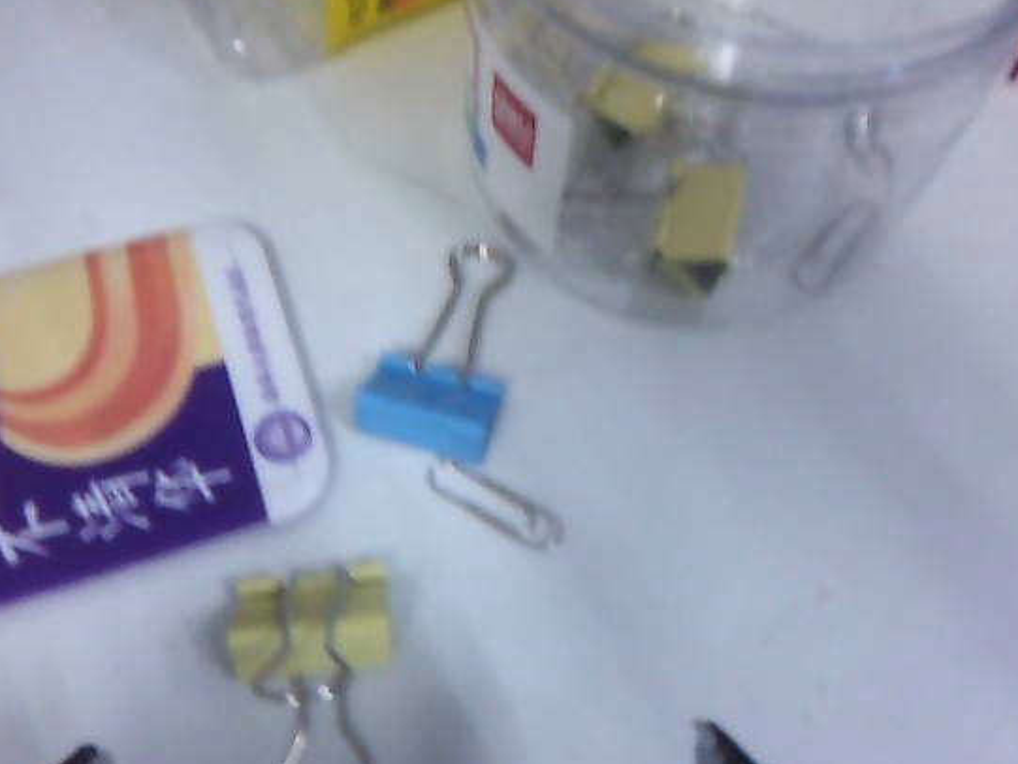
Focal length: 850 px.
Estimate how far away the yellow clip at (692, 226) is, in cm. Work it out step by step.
Physical size ≈ 1.4 cm
Edges: (660, 221), (738, 233)
Size in pixels = sqrt((738 - 660)^2 + (233 - 221)^2) = 79 px
Distance from the camera = focal length * physical size / size in pixels = 850 * 1.4 / 79 = 15.1 cm
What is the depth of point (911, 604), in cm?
15.3
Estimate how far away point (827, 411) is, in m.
0.170
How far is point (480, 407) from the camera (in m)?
0.159
